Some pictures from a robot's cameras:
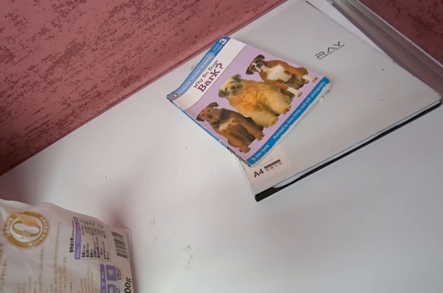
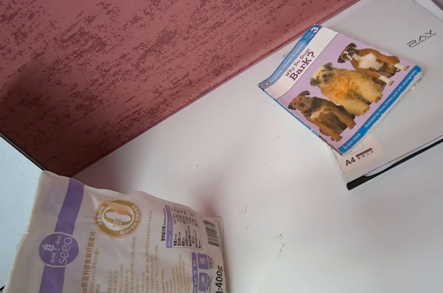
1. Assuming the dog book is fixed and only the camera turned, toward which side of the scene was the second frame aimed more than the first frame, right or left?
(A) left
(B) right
(A)
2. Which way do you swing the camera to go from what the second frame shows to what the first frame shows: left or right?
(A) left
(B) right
(B)
